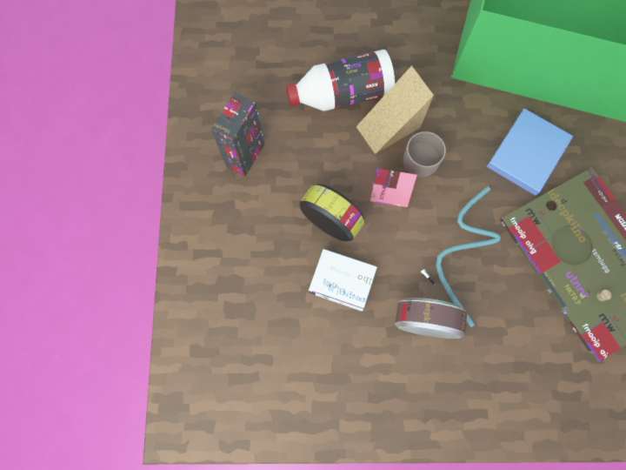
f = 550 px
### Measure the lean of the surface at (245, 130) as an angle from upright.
0 degrees

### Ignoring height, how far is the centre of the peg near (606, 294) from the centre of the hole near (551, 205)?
14 centimeters

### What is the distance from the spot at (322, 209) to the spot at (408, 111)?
19 centimeters

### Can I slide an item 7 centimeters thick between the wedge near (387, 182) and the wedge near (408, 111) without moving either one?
no

